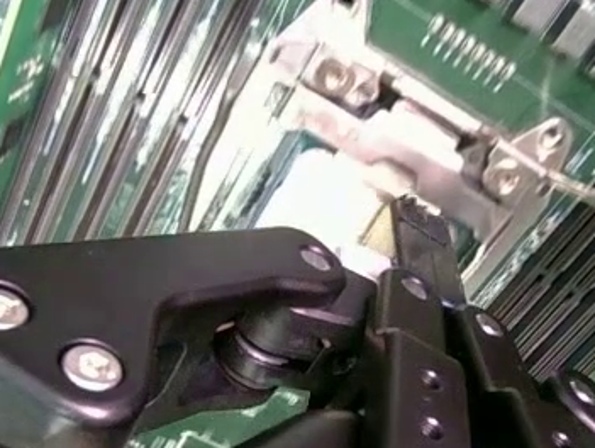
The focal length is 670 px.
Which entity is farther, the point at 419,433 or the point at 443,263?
the point at 443,263

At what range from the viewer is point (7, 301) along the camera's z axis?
7.6 centimetres

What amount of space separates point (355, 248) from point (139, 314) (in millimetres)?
63

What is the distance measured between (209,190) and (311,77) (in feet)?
0.12

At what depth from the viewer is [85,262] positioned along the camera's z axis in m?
0.09

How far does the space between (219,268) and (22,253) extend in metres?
0.03

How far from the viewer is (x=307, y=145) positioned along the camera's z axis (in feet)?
0.51

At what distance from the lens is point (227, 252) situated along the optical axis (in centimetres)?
10.7

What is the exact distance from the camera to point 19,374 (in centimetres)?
6.8

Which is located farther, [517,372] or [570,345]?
[570,345]

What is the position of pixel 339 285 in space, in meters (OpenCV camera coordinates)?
(0.008, 0.011, 0.118)

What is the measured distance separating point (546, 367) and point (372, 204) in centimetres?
7.2

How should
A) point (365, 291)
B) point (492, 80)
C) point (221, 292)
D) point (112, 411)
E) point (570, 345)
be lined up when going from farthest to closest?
point (570, 345), point (492, 80), point (365, 291), point (221, 292), point (112, 411)

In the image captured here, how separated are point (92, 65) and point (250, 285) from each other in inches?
3.02

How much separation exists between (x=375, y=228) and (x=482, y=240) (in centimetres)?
2.6

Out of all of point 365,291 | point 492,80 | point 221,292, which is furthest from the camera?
point 492,80

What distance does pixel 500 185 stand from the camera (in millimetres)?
154

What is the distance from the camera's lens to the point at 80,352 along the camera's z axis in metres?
0.07

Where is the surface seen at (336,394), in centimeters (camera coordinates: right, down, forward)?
(0.7, 2.9, 11.2)

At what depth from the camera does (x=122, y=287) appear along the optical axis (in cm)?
8.8

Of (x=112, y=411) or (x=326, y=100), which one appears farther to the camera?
(x=326, y=100)

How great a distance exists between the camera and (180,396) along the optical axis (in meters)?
0.10

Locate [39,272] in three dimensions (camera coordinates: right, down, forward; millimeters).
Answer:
(-31, 6, 83)
